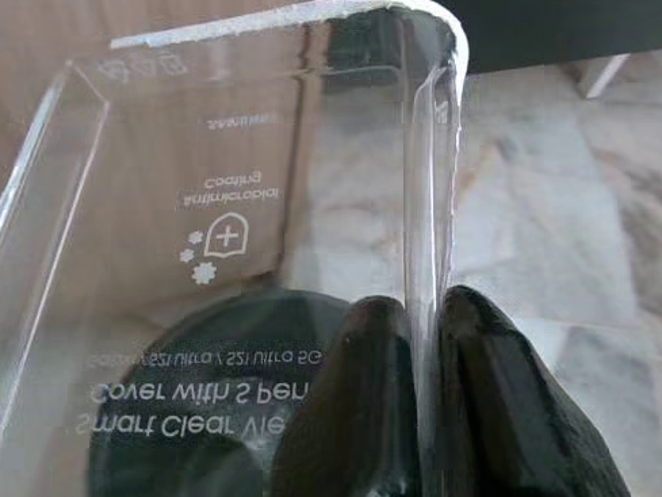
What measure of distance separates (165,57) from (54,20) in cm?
24.2

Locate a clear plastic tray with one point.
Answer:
(209, 221)

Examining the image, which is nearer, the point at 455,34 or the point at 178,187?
the point at 455,34

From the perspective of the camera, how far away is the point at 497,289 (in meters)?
0.906

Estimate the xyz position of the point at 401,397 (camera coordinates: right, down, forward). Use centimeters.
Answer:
(0.8, 1.8, 6.5)

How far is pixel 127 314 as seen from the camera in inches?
5.93

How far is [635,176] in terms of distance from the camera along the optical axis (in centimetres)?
109.8

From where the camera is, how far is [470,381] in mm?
69

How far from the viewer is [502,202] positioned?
1.001 meters

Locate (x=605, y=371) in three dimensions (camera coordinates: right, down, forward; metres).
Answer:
(0.451, 0.202, 0.860)

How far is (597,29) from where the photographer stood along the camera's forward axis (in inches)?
32.34

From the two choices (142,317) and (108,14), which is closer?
(142,317)

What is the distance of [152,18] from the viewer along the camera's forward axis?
1.213ft

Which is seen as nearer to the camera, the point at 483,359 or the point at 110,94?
the point at 483,359

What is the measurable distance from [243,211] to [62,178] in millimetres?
49

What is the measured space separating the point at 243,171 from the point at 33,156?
0.181ft

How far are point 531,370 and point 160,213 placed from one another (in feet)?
0.394

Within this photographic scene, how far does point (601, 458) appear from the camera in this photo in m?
0.060
